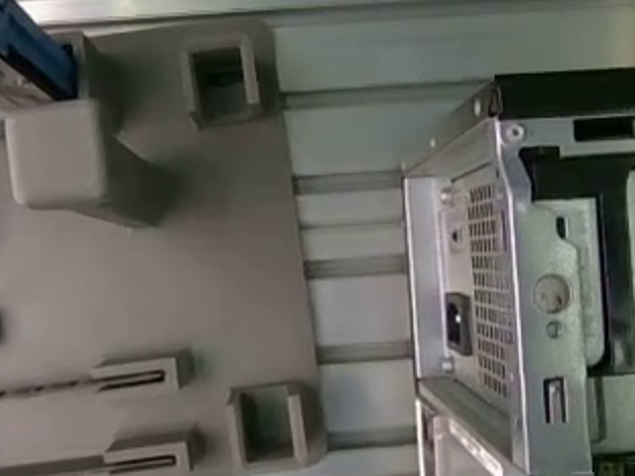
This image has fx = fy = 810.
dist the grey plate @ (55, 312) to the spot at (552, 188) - 24.2 centimeters
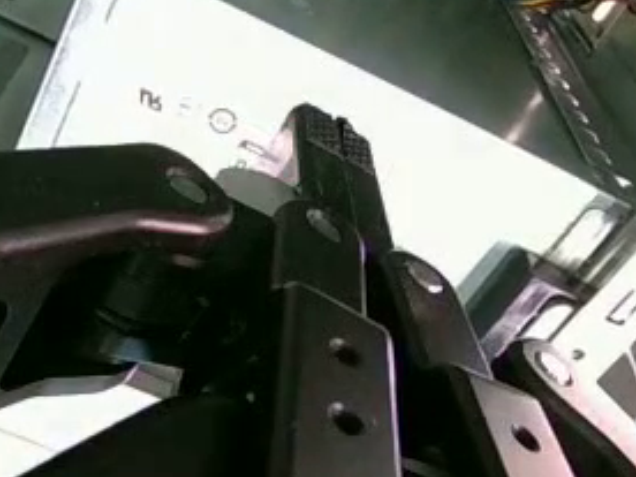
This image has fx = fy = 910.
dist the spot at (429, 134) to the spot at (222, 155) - 4.9 centimeters
